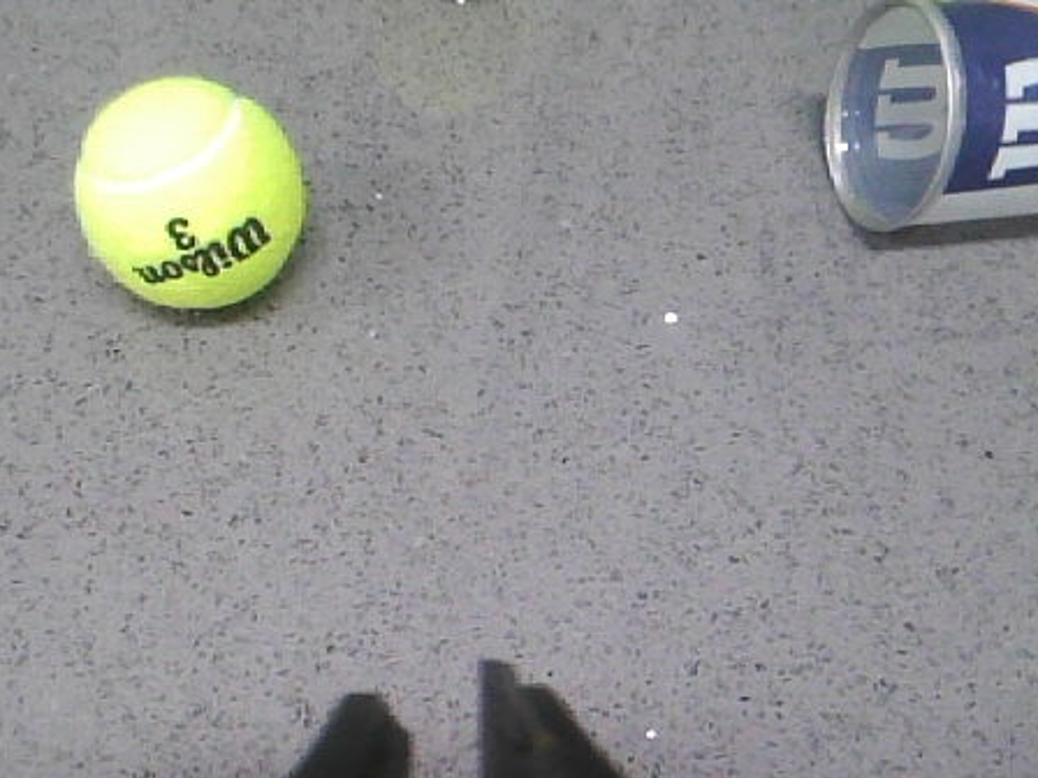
Before I do anything, I need to know how wide the Wilson tennis ball is.
A: 3.2 cm B: 6.6 cm
Answer: B
